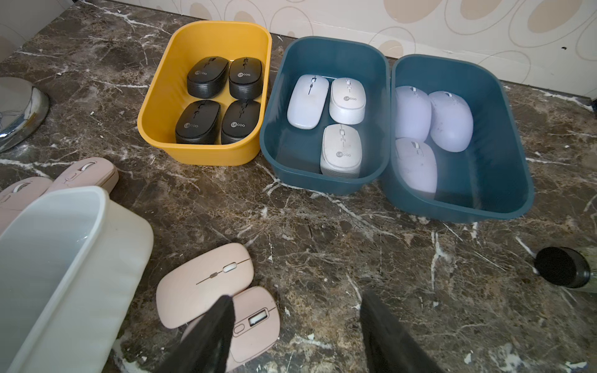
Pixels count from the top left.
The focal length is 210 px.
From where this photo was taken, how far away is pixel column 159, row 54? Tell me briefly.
The z-distance from the camera to pixel column 159, row 54 is 42.1 cm.
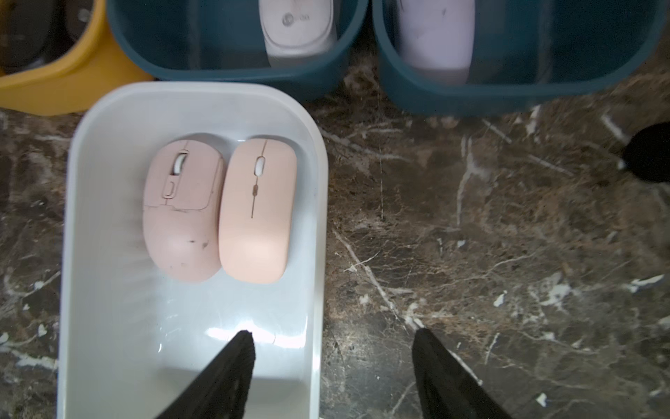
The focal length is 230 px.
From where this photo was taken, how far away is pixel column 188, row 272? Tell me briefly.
The z-distance from the camera to pixel column 188, row 272 is 18.4 cm.
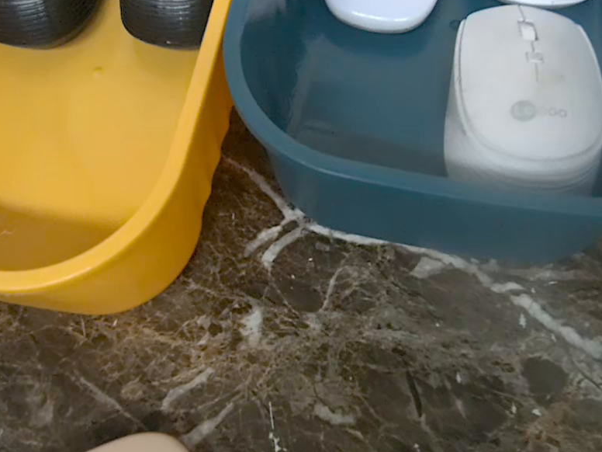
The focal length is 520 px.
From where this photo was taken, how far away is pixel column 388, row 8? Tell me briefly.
The z-distance from the camera to pixel column 388, row 8 is 25.1 cm.
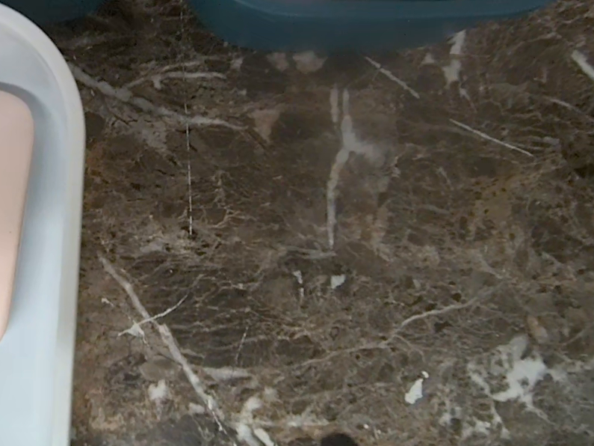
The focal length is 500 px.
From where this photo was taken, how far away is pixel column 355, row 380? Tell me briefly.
The z-distance from the camera to pixel column 355, row 380 is 25.0 cm.
